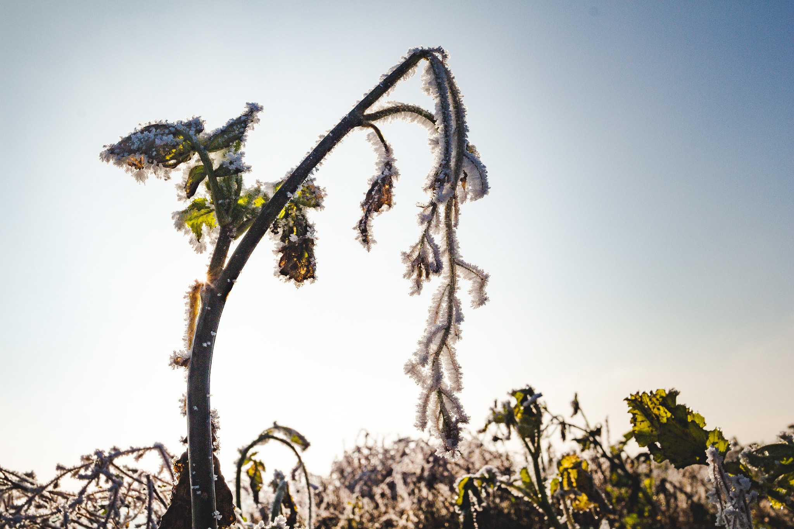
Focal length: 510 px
Quick check: the withered leaf seen at (x=375, y=205) wider than 3 cm? Yes or no? No.
In the real world, how long is the frosted leaf seen at (x=377, y=190)? A rough figure will do. Use a full sentence. The real-world length of the frosted leaf seen at (x=377, y=190) comes to approximately 8 cm.
Which of the withered leaf seen at (x=375, y=205) and the green leaf seen at (x=672, y=429) is the camera farther from? Use a full sentence. Of the withered leaf seen at (x=375, y=205) and the green leaf seen at (x=672, y=429), the more remote from the camera is the green leaf.
depth of the frosted leaf seen at (x=377, y=190)
A rough figure will do. Use a full sentence. The frosted leaf seen at (x=377, y=190) lies at roughly 33 cm from the camera.
